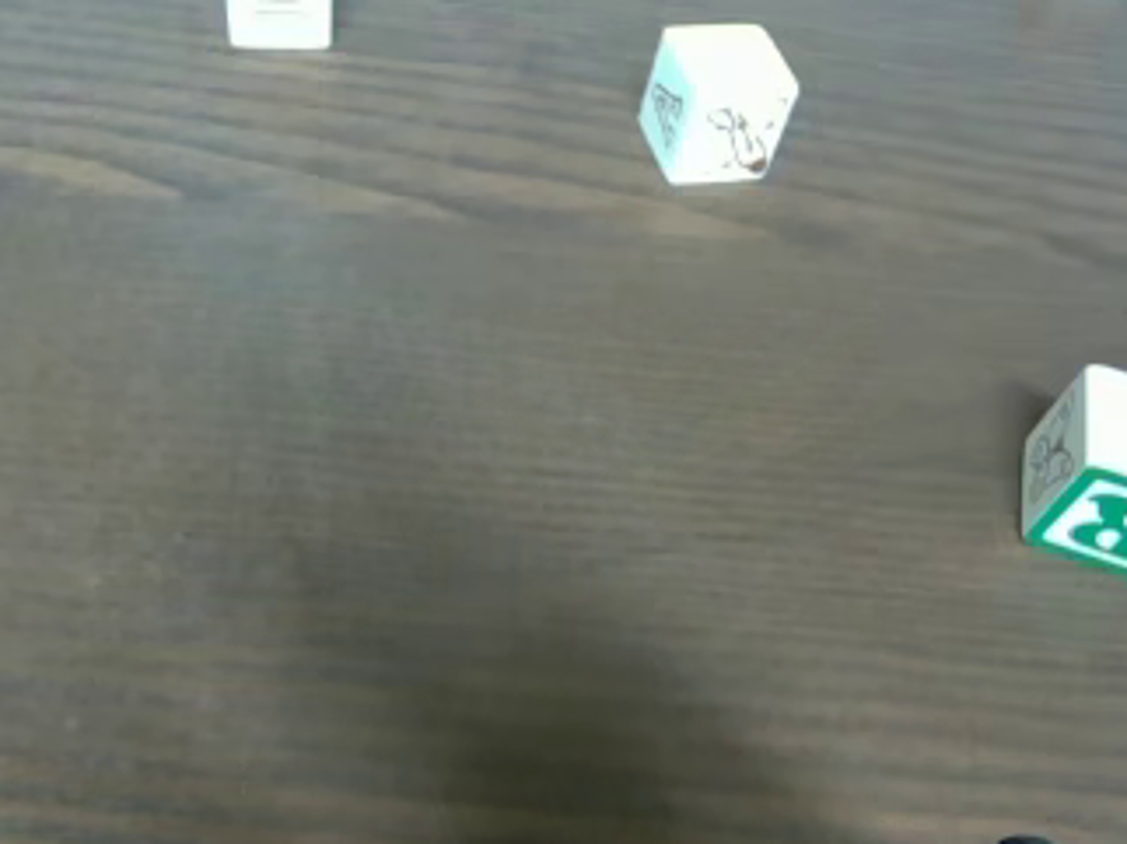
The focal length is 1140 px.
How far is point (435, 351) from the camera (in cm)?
27.0
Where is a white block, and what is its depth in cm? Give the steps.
Location: (719, 106)
Edges: (719, 26), (719, 183)
Apparent span = 183 - 26 = 157 px
Physical span ≈ 4.1 cm
Depth = focal length · physical span / apparent span = 1140 · 4.1 / 157 = 29.8 cm
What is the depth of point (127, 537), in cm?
23.3
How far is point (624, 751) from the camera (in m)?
0.217
